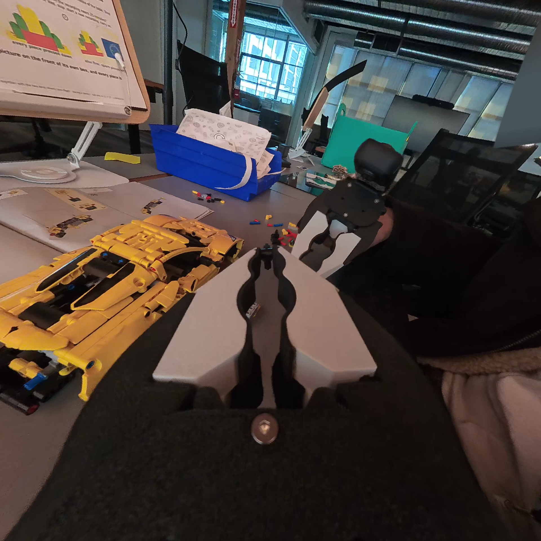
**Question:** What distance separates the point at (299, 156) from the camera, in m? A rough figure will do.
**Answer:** 1.42m

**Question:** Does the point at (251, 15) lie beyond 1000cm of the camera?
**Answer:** nope

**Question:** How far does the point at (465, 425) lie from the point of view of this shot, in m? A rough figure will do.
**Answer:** 0.22m

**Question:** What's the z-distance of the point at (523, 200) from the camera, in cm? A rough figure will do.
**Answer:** 251cm

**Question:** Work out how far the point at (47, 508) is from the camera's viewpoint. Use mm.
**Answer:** 42mm

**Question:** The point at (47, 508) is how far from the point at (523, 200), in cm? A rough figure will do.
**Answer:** 386cm

